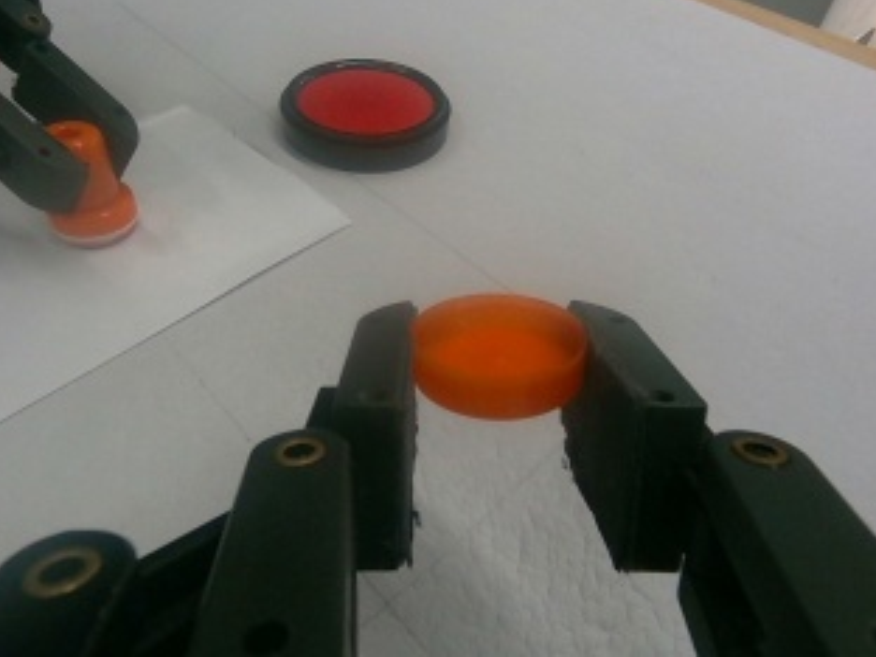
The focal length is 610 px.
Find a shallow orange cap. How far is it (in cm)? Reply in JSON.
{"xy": [102, 220], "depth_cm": 18.9}
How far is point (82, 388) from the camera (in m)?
0.160
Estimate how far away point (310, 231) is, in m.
0.209
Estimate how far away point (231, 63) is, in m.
0.285
